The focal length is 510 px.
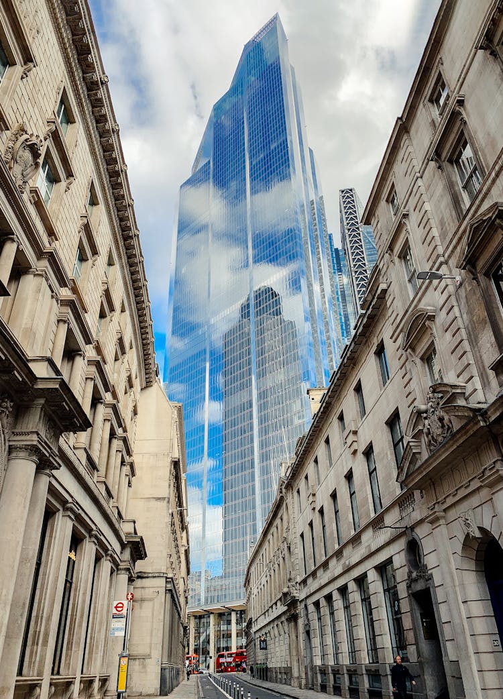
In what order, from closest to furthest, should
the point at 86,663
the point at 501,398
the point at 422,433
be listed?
1. the point at 501,398
2. the point at 422,433
3. the point at 86,663

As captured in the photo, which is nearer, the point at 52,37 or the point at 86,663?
the point at 52,37

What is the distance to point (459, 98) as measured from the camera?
578 inches

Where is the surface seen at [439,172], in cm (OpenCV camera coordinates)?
(601, -565, 1636)

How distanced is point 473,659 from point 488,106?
14073mm

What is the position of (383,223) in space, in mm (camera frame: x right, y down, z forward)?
(5441, -5219, 21125)

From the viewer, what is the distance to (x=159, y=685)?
3064 cm

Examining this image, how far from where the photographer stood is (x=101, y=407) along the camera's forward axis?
2275 centimetres

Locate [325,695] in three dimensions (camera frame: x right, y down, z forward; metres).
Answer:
(3.70, 17.32, 25.58)

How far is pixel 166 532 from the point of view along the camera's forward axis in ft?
117

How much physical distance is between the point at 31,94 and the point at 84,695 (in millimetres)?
20940

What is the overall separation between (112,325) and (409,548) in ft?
56.8

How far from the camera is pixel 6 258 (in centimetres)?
1290

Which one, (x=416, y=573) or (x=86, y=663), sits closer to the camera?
(x=416, y=573)

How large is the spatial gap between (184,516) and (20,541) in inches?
2106

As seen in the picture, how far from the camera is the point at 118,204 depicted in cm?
2572

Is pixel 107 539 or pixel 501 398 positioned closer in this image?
pixel 501 398

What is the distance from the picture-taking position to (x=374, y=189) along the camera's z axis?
21516mm

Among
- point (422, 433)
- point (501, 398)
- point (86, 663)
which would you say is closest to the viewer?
point (501, 398)

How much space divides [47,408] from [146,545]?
80.1 ft

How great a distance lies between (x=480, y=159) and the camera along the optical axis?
13.7 m

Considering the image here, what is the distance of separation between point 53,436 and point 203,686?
150 ft

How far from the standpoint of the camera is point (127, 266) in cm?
2934
